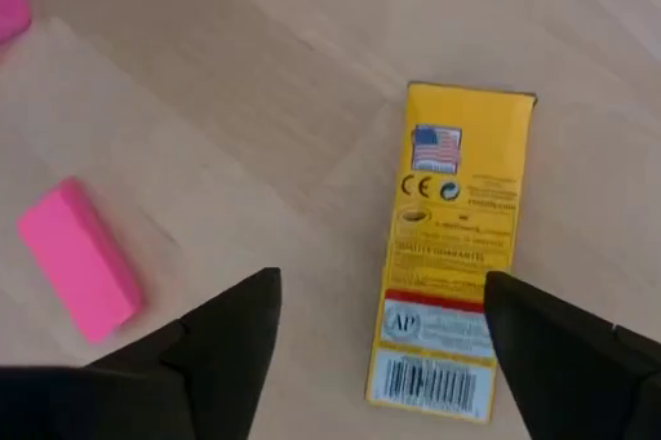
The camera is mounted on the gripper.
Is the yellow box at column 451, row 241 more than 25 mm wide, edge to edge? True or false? true
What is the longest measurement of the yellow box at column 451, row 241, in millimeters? 96 mm
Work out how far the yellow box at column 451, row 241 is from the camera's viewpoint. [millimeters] 123 mm
